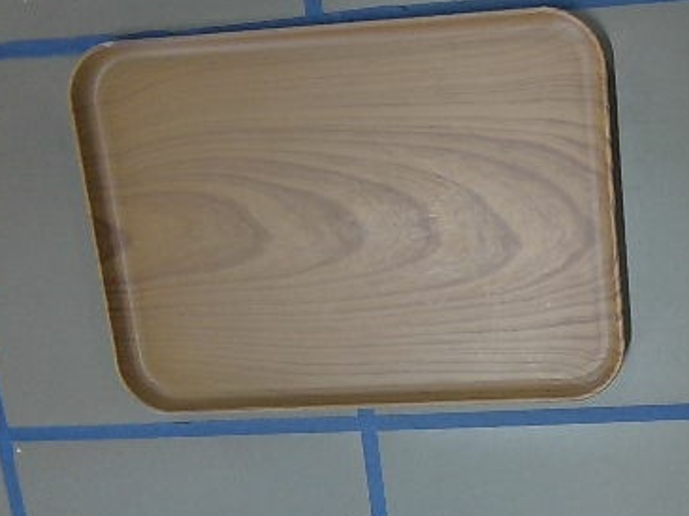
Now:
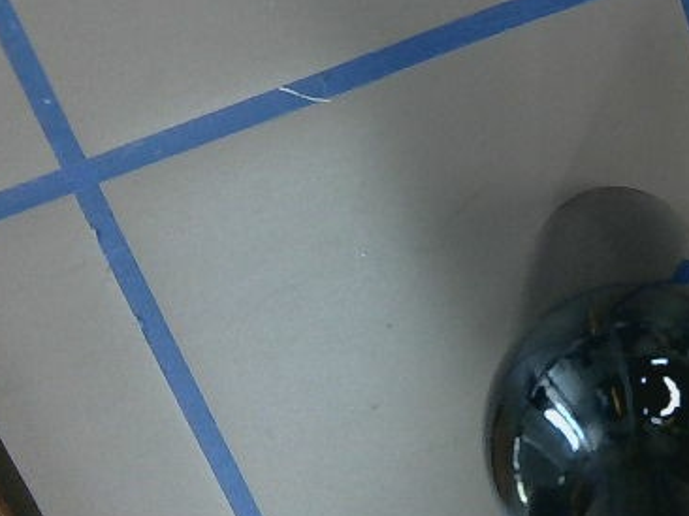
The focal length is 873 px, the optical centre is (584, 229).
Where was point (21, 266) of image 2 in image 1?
[687, 37]
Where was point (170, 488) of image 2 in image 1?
out of view
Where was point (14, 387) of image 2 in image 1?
[644, 120]
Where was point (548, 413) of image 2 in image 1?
out of view
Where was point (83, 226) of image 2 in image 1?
out of view
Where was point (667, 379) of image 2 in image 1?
out of view
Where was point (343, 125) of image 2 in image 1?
out of view
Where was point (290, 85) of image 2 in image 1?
out of view
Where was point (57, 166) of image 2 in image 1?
out of view
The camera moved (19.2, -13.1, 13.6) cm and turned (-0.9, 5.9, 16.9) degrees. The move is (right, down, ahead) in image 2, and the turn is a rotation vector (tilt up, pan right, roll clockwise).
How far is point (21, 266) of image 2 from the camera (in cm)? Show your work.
Same point in image 1: (687, 37)
Lens distortion: small
Without the rotation = (687, 37) rotated by (0.9, -5.9, -16.9) degrees = (536, 15)
Parallax in x = 536 - 21 = 515 px
Pixels from centre = 536 - 584 = -48 px
Depth = (focal length * move right - pixels from centre * move ahead) / parallax = (873 * 19.2 - (-48) * 13.6) / 515 = (16761.6 - (-652.8)) / 515 = 17414.4 / 515 = 33.8 cm
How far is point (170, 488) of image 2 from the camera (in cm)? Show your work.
Same point in image 1: out of view, so can't triangulate
Estimated depth: about 36.3 cm
